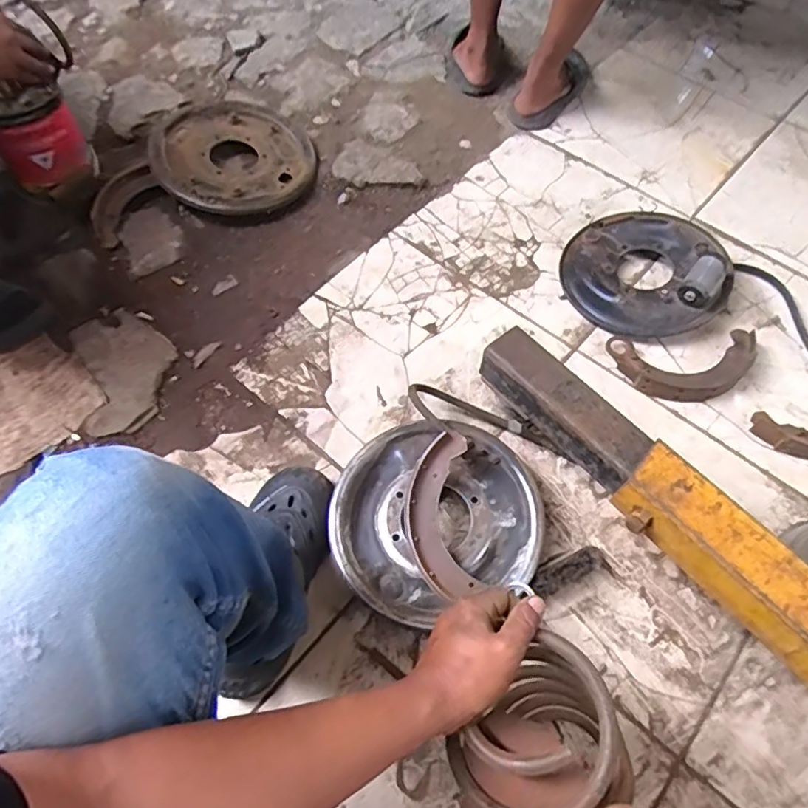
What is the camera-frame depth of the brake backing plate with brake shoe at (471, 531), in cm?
75.2
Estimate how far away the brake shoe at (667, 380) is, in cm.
90.7
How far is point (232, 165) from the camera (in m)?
1.111
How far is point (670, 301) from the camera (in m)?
0.944
